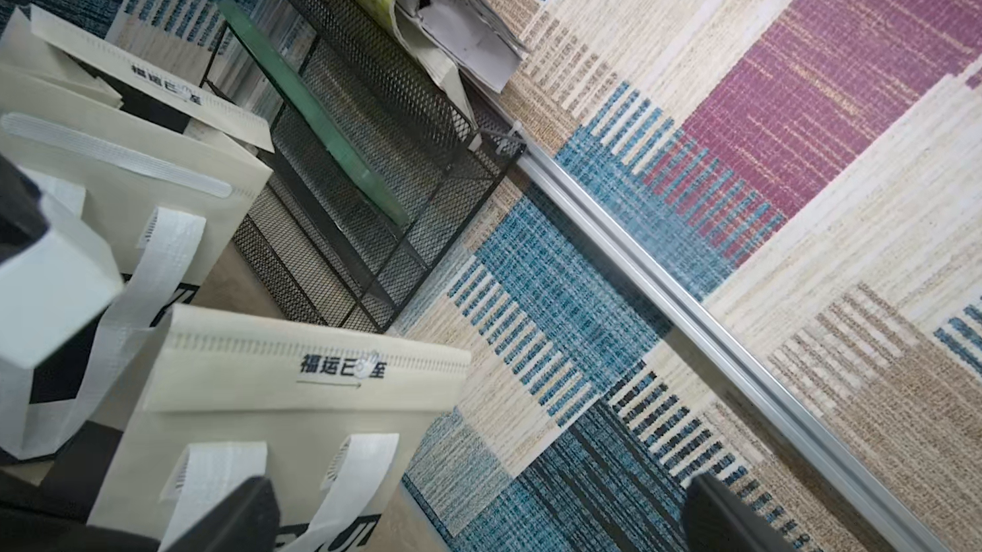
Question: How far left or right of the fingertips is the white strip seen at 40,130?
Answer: Roughly 19.3 centimeters to the left for the white strip seen at 40,130.

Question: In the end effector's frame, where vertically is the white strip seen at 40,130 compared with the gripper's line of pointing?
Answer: Moving 4.6 centimeters up aligns it.

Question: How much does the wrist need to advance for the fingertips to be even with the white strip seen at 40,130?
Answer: Approximately 13.1 centimeters.

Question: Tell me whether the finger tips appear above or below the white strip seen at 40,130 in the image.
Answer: In the image, the finger tips are below the white strip seen at 40,130.

